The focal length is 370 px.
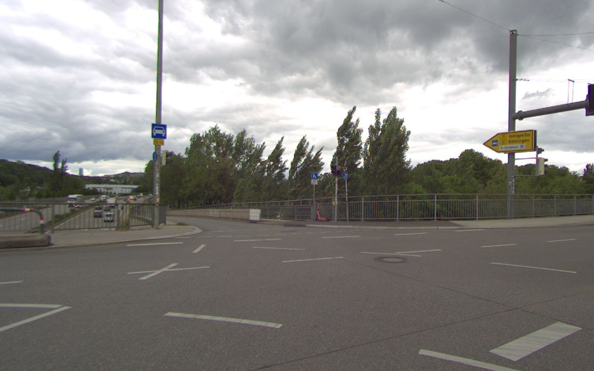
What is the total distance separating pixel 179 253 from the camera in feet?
30.0

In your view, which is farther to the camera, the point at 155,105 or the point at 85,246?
the point at 155,105

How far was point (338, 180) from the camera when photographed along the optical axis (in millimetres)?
24457

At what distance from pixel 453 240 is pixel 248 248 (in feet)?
20.2

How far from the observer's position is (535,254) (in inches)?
347

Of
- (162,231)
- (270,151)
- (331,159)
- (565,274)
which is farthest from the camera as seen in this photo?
(270,151)

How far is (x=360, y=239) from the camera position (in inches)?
461

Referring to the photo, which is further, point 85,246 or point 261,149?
point 261,149

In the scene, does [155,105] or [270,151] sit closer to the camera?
[155,105]

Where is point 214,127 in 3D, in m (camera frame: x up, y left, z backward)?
(11.11, 16.38, -75.20)

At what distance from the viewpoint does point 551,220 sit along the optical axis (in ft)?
56.4

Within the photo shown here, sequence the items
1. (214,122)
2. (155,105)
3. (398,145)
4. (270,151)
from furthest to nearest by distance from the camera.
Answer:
(214,122) → (270,151) → (398,145) → (155,105)

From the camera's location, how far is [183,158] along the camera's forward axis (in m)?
74.1

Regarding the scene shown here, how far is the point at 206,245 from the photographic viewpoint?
10.4m

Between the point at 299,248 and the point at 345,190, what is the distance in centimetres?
1123

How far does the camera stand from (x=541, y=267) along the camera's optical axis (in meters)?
7.18

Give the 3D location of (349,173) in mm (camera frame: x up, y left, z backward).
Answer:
(776, -3460, -24075)

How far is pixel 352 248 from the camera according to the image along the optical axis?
9.77 meters

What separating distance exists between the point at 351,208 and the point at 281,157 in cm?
1250

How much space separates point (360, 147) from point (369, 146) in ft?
1.84

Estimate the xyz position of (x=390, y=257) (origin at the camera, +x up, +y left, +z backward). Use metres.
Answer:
(-1.57, -2.16, -8.45)

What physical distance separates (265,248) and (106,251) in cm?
396

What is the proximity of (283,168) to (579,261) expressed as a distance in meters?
29.2
